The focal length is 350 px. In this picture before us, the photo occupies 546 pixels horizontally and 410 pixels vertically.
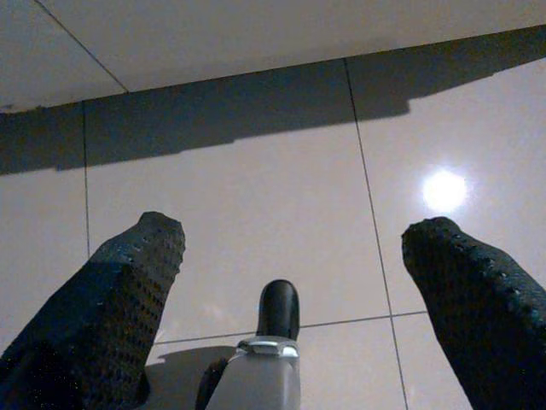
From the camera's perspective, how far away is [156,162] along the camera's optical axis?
2.336ft

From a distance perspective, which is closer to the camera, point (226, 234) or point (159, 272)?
point (159, 272)

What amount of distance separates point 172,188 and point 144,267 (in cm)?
65.3

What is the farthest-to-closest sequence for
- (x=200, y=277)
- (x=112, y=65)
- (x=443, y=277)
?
(x=200, y=277) > (x=112, y=65) > (x=443, y=277)

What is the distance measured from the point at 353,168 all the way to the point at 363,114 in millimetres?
117

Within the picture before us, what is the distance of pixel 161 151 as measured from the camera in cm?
71.6

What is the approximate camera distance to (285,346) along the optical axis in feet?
1.057

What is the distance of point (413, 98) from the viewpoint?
0.701 metres

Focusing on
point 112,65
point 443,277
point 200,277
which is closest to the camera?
point 443,277

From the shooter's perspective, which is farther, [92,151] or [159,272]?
[92,151]

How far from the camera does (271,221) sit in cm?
67.5

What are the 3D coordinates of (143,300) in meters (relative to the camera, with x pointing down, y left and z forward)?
(0.022, 0.028, 0.073)

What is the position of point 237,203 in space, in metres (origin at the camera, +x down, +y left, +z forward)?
(0.007, 0.072, 0.686)

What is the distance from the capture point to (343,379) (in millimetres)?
614

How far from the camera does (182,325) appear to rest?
64.8 centimetres

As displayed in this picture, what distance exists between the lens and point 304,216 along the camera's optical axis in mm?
673

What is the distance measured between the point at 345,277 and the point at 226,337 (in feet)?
0.828

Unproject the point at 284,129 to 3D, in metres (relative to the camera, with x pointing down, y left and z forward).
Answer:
(-0.146, -0.023, 0.708)

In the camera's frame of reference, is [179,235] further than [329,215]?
No

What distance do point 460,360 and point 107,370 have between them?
0.072 meters

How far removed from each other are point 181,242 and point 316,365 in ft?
1.988

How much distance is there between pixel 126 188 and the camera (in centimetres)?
70.7

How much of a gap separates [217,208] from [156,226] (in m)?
0.606
